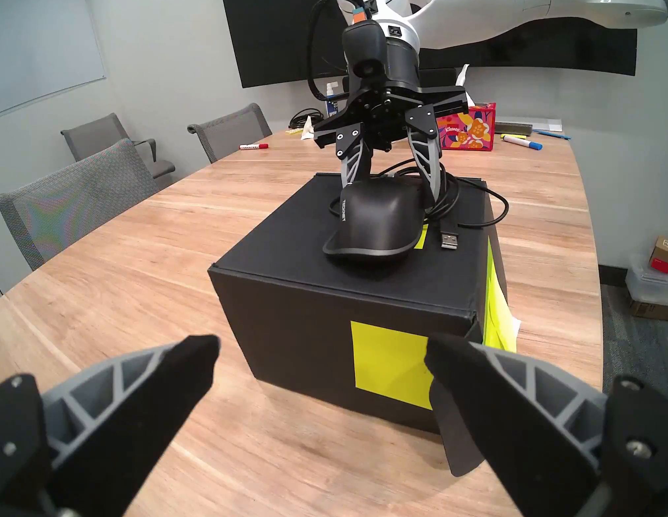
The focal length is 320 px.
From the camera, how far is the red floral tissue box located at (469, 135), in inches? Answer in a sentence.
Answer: The distance from the camera to the red floral tissue box located at (469, 135) is 35.0 inches.
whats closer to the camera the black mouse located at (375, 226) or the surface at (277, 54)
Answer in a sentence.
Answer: For the black mouse located at (375, 226) versus the surface at (277, 54), closer to the camera is the black mouse located at (375, 226).
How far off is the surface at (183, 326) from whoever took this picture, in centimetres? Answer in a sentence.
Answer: The depth of the surface at (183, 326) is 43.4 centimetres.
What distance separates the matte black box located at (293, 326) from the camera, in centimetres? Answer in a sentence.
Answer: The range from the camera to the matte black box located at (293, 326) is 25.7 centimetres.
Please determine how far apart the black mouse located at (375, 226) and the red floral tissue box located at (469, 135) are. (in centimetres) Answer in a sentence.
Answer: A straight line from the black mouse located at (375, 226) to the red floral tissue box located at (469, 135) would be 81.9 centimetres long.
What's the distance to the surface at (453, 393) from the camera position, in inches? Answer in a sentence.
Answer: The range from the camera to the surface at (453, 393) is 3.8 inches.
